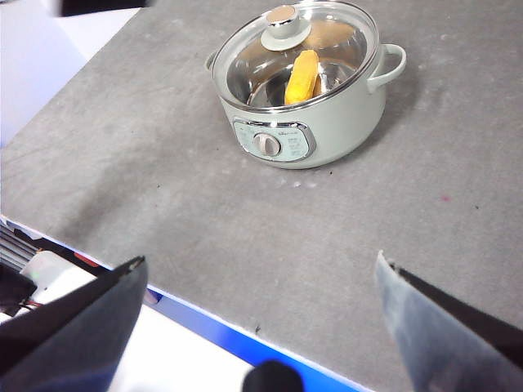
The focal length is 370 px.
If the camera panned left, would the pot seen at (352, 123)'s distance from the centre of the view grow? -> Yes
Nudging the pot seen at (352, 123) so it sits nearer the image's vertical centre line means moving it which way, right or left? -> Left
